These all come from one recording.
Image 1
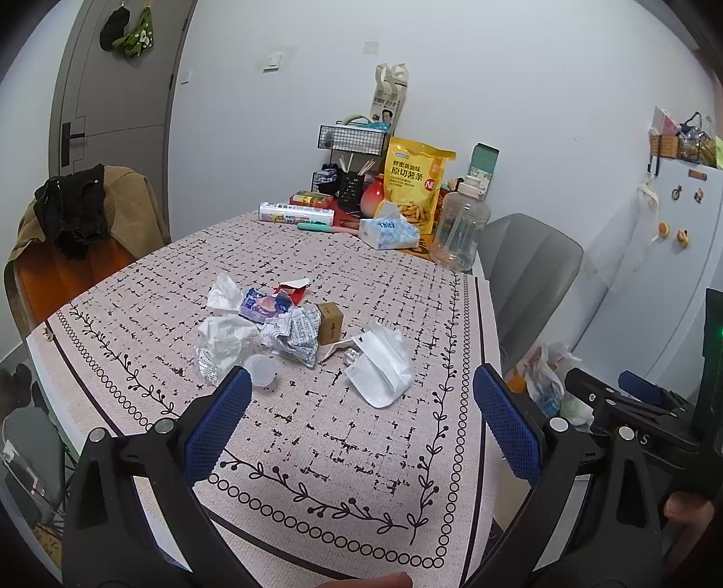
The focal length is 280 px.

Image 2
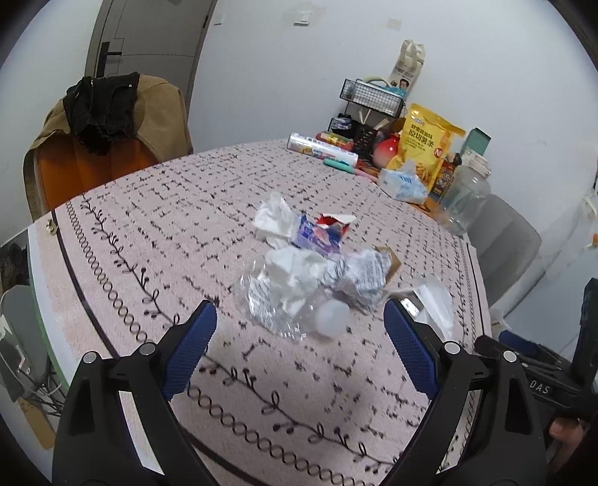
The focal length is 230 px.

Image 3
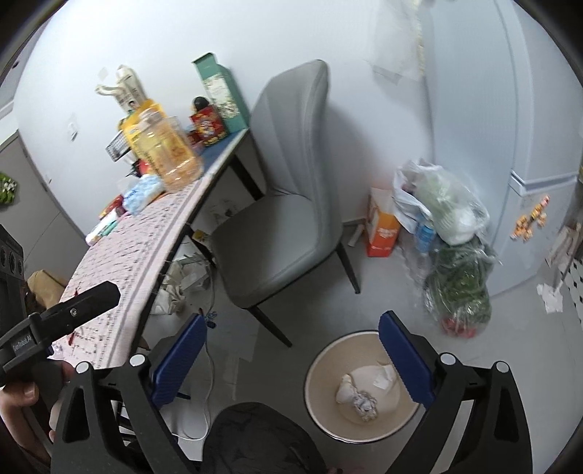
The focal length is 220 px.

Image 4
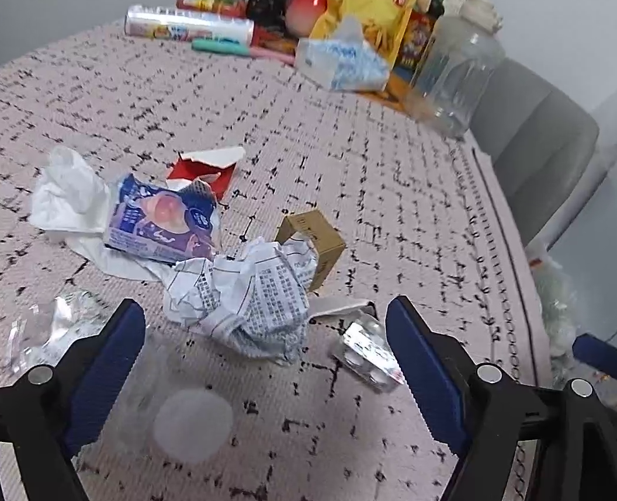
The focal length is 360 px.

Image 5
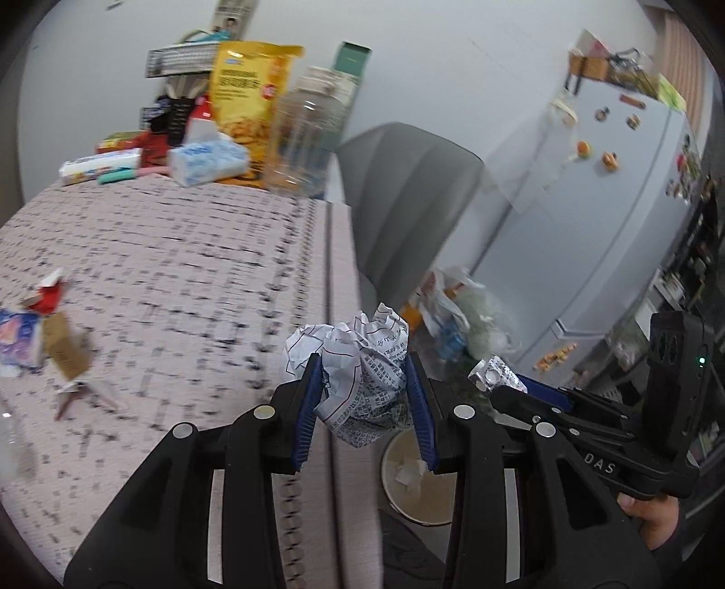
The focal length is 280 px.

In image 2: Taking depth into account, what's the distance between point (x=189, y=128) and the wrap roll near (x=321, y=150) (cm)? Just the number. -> 147.5
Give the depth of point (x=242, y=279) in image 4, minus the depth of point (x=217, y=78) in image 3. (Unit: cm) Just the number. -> -44.2
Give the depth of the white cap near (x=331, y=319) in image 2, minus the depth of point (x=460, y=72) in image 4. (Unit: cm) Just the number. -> -27.7
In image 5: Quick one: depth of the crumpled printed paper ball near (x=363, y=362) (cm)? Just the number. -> 11.4
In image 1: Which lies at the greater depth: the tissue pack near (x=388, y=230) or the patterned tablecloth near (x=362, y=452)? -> tissue pack
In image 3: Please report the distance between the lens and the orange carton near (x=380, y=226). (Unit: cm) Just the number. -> 89.0
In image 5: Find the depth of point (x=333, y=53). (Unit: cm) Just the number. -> 61.4
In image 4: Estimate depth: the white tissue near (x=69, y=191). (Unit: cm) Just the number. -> 16.1
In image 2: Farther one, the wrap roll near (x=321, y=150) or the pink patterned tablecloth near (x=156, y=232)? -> wrap roll
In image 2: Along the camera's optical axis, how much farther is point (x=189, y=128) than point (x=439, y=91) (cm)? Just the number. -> 83.2
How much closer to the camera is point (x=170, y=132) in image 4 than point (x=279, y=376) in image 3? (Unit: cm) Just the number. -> 53.1
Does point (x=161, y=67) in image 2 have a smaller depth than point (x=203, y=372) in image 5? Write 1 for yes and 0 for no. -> 0
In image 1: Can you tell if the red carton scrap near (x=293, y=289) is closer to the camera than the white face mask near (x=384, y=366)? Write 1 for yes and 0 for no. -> 0
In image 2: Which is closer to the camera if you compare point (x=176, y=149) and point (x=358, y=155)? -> point (x=176, y=149)
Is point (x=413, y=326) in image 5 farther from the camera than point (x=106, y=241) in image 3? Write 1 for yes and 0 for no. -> 1
